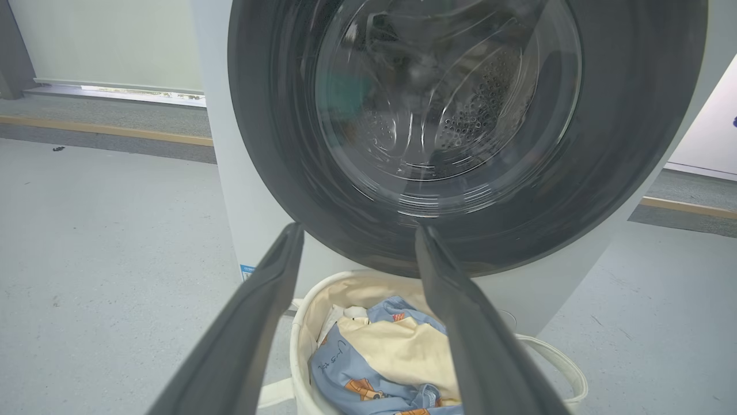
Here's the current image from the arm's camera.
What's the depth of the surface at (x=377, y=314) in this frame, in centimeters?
42.9 centimeters.
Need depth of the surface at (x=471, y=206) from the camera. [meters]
0.389 meters.
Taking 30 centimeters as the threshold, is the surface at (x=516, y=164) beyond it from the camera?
Yes.
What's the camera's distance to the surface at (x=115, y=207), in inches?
35.0 inches.
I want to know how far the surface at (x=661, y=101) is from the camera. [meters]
0.255 meters.
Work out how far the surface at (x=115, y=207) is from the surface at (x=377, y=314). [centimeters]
95.0 centimeters.
